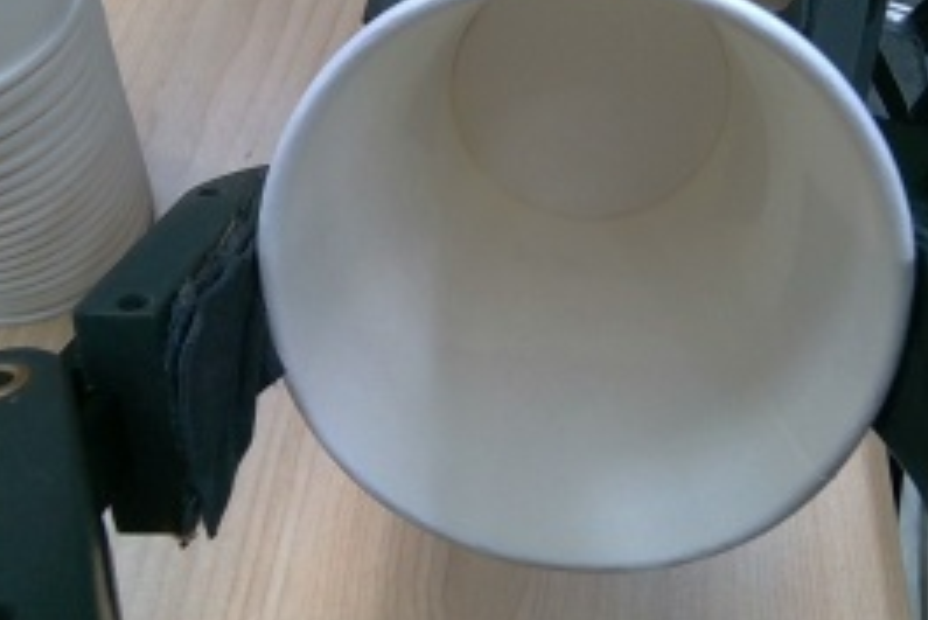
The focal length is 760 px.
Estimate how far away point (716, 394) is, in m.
0.10
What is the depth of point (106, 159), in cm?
18.7
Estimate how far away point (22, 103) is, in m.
0.15
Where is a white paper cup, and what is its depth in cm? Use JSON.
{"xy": [586, 246], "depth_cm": 13.3}
